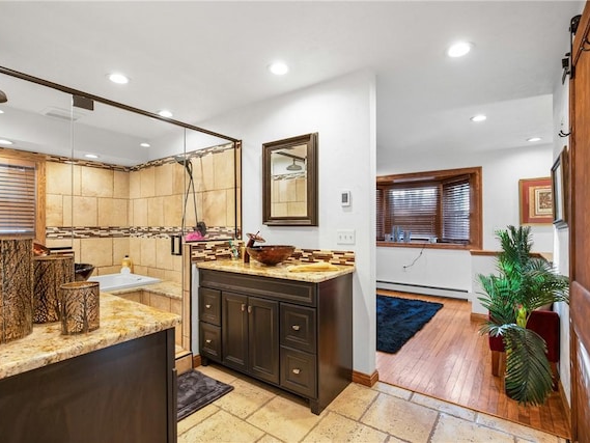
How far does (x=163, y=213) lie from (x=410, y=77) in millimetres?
2817

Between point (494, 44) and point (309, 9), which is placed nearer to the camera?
point (309, 9)

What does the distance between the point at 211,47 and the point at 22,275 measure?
181 centimetres

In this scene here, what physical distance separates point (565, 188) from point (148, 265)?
3.77m

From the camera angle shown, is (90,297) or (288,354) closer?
(90,297)

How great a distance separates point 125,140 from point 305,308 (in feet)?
9.78

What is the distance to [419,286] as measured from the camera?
212 inches

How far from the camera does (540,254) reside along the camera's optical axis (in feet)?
11.2

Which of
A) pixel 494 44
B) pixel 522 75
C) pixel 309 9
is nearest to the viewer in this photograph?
pixel 309 9

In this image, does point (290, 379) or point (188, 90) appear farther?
point (188, 90)

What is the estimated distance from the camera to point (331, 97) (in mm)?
2533

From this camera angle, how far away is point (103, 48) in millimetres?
2084

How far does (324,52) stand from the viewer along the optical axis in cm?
213

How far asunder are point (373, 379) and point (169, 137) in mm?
3172

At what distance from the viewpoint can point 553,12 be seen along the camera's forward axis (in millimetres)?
1743

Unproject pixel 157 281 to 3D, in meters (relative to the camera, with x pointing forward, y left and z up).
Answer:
(3.28, 1.48, -0.65)

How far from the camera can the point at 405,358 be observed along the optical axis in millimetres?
2859

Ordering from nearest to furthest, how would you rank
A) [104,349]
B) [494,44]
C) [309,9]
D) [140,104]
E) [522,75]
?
1. [104,349]
2. [309,9]
3. [494,44]
4. [522,75]
5. [140,104]

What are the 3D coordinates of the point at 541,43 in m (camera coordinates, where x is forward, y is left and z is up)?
(2.03, -1.64, 1.18)

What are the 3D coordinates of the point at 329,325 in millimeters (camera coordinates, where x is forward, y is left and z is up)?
(2128, -238, -722)

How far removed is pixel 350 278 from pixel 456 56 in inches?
70.6

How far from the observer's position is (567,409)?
2011 mm

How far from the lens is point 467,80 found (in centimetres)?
257
